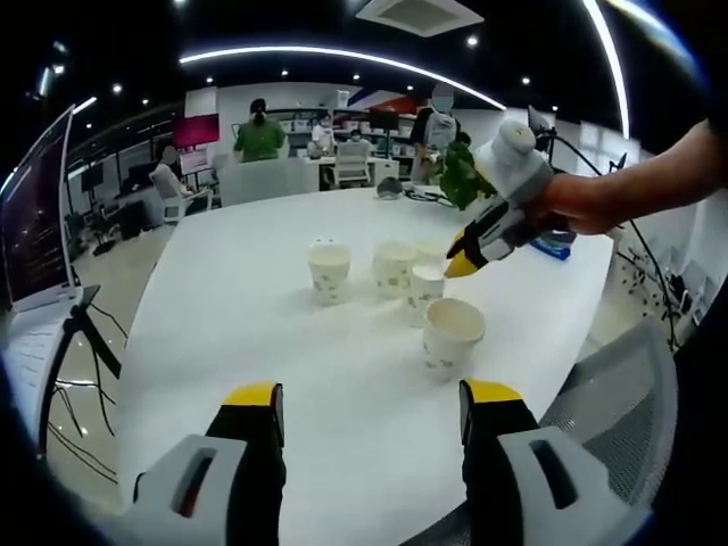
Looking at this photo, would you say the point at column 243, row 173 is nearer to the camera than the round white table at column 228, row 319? Nope.
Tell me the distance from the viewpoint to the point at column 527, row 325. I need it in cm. About 37.6 centimetres.
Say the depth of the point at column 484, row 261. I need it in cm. About 27.2 centimetres.
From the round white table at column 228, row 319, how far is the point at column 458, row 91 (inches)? About 235.3 inches.
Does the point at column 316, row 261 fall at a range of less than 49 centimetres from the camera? Yep.
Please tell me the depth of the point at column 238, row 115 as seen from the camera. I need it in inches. About 116.6 inches.
